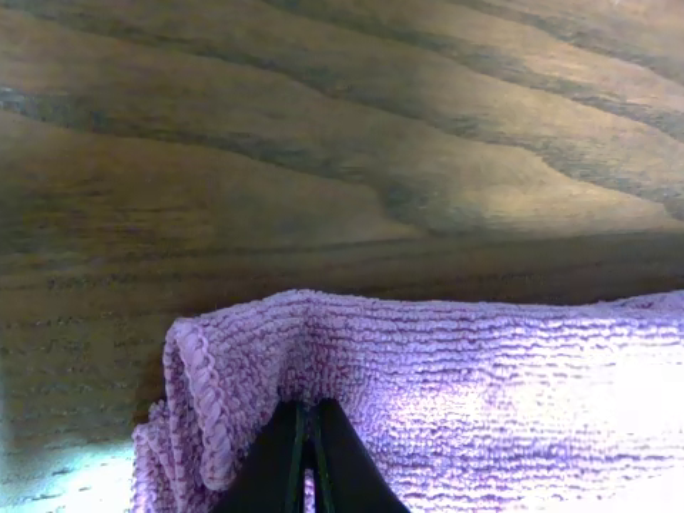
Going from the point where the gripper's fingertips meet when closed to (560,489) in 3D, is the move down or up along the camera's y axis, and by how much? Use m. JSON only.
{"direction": "down", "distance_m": 0.022}

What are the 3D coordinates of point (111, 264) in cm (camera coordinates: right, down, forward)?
(-4.0, 0.1, 7.6)

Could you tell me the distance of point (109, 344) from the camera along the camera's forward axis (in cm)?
7.9

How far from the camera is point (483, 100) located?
0.331 ft

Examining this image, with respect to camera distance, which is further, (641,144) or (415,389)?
(641,144)

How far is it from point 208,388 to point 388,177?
5.3cm

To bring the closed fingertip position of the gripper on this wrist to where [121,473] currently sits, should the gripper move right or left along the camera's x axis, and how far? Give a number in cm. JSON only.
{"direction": "left", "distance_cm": 3.4}

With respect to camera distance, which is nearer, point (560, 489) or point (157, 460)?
point (157, 460)

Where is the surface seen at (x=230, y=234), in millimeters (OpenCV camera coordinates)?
(-21, -4, 84)

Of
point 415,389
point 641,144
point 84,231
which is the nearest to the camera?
point 84,231

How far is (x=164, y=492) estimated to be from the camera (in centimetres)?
8.3

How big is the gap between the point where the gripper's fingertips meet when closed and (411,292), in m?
0.037

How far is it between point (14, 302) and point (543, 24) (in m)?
0.117

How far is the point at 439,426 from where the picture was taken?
10.2 centimetres

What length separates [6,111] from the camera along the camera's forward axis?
6.4 cm

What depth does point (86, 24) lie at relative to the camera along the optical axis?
2.61 inches

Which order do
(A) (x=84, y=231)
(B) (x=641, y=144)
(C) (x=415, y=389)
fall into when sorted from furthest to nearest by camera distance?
(B) (x=641, y=144) > (C) (x=415, y=389) > (A) (x=84, y=231)

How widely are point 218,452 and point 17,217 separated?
4.9cm

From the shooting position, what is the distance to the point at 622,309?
120mm

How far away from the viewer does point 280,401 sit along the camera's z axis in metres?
0.086

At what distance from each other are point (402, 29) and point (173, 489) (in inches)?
3.70

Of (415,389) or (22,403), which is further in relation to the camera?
(415,389)

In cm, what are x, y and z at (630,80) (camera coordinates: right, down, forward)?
(6.9, -4.3, 11.8)

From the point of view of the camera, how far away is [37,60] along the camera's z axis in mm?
65

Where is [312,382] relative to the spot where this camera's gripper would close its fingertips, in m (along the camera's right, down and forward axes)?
(0.004, -0.009, -0.004)

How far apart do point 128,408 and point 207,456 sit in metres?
0.021
